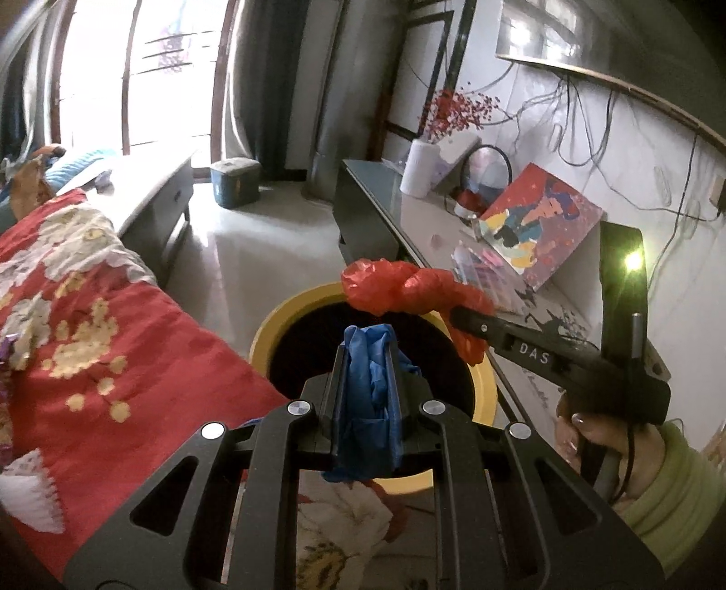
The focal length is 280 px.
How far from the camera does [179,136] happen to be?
1603 mm

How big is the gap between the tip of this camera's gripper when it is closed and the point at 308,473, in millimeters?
81

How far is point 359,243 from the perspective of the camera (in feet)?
3.323

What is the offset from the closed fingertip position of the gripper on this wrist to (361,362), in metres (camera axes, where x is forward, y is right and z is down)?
(-0.018, 0.000, -0.004)

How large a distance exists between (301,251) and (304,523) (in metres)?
1.263

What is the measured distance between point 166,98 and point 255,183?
116.9 centimetres

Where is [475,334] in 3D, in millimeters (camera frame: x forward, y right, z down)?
(200, 86, 35)

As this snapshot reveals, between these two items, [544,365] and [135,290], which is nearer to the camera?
[544,365]

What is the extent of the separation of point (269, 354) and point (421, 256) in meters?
0.449

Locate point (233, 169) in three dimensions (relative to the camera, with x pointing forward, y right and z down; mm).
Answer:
(1381, -746, -684)

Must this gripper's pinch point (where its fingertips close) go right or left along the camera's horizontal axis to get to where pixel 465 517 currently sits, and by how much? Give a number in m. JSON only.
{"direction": "right", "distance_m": 0.021}

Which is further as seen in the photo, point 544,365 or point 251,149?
point 251,149

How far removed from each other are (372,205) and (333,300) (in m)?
0.580

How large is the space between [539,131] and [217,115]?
2.026 m

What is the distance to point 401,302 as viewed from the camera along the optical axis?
0.219 metres

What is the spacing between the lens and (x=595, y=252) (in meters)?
0.548

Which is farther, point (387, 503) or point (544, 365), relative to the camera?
point (387, 503)

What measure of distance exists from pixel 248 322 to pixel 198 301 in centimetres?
24.1

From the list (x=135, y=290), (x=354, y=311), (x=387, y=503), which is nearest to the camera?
(x=387, y=503)

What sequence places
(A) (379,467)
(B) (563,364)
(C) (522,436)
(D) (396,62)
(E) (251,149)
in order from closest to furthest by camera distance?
1. (C) (522,436)
2. (A) (379,467)
3. (B) (563,364)
4. (D) (396,62)
5. (E) (251,149)

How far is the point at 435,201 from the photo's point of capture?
920mm

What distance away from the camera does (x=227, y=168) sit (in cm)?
140.0

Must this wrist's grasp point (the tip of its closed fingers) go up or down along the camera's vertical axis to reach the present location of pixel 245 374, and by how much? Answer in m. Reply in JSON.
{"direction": "down", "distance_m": 0.025}

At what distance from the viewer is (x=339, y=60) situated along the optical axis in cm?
119.5

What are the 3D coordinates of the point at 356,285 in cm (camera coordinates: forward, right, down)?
(22.5, -0.5, -0.3)

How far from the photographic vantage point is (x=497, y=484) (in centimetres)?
5.7

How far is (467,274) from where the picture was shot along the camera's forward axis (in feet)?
1.841
